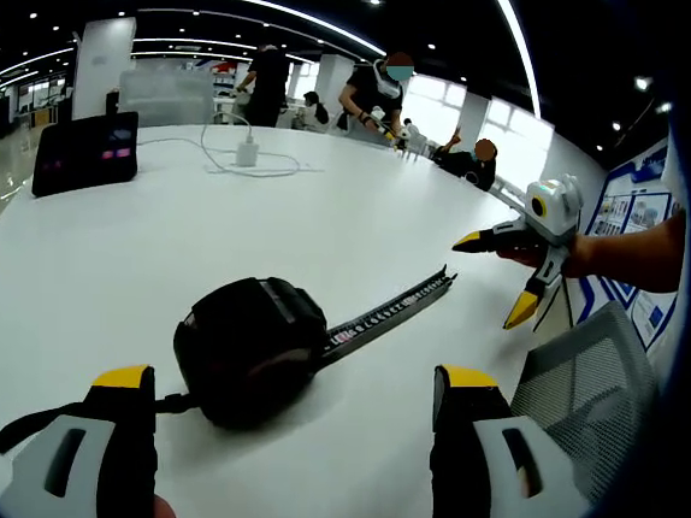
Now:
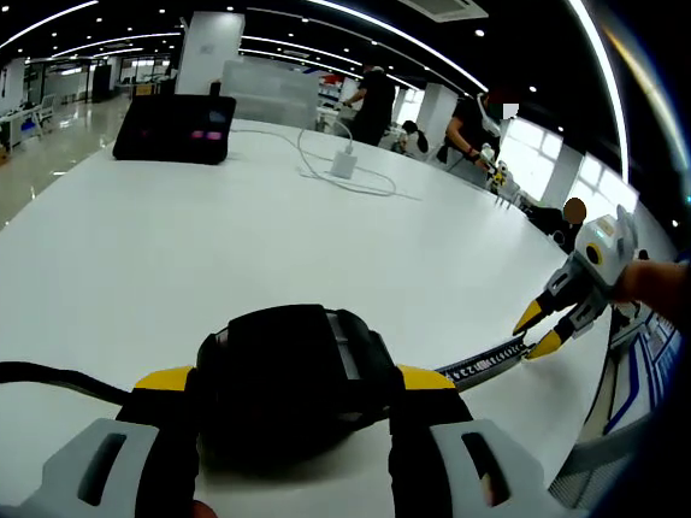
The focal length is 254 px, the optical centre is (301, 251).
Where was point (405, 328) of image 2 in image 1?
[330, 286]
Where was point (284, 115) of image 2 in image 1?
[182, 112]
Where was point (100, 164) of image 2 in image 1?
[23, 206]
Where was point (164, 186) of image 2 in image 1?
[88, 213]
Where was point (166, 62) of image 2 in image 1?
[61, 80]
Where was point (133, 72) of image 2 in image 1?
[29, 99]
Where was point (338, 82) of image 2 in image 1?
[232, 69]
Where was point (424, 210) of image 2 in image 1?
[329, 179]
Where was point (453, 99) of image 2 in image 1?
[349, 66]
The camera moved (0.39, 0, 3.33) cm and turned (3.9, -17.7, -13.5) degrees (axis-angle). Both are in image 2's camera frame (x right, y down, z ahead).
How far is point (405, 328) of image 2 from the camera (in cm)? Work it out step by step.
In image 1: (330, 286)
Lens distortion: too large to triangulate
Depth by eye: about 21.3 cm
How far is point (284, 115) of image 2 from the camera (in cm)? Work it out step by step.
In image 1: (182, 112)
Lens distortion: too large to triangulate
Depth by eye: about 104.4 cm
